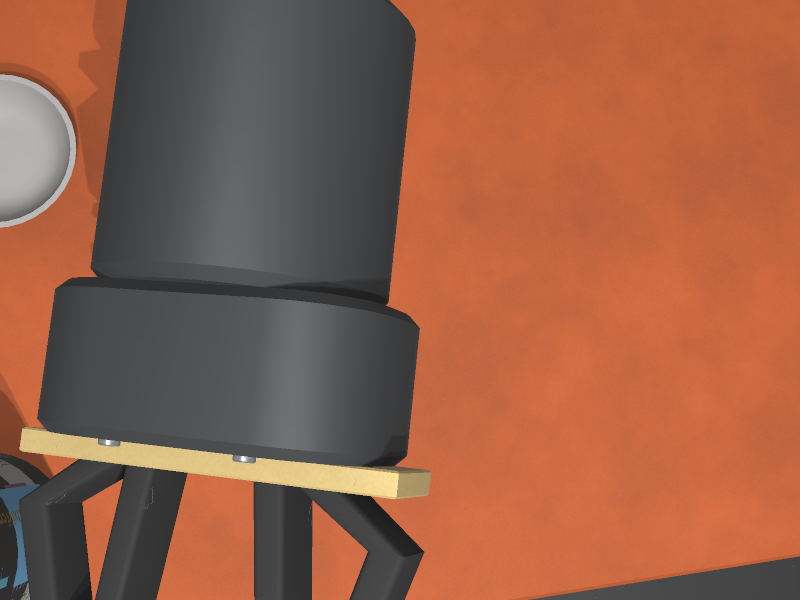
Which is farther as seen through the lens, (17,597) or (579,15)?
(579,15)

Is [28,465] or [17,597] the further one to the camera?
[28,465]

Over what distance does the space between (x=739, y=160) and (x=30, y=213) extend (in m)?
0.383

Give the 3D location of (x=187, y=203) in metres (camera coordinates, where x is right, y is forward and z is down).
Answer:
(-0.045, 0.227, -0.020)

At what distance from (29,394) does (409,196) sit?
0.227 meters

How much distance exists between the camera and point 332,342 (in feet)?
0.736

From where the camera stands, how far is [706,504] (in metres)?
0.569

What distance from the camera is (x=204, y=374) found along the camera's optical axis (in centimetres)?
22.7

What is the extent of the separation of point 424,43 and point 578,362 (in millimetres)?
196

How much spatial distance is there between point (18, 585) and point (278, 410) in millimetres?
299

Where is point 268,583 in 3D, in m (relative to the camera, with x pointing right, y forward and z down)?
(-0.029, 0.237, 0.063)

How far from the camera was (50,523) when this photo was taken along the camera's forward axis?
0.852 feet

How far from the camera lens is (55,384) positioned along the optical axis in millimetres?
241

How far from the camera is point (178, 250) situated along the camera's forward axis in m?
0.226

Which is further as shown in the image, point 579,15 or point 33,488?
point 579,15

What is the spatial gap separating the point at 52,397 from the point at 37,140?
0.368m

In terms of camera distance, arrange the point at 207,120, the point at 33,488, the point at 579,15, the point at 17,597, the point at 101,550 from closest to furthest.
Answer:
the point at 207,120
the point at 17,597
the point at 33,488
the point at 101,550
the point at 579,15

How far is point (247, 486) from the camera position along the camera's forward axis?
1.833ft

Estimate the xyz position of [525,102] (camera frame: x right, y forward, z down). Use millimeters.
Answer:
(70, 593, -110)

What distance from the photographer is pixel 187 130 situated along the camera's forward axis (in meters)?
0.229

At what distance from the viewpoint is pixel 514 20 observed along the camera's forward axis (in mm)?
598

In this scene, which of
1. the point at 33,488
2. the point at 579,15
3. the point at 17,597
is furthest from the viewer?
the point at 579,15

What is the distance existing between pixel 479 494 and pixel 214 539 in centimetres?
14.0
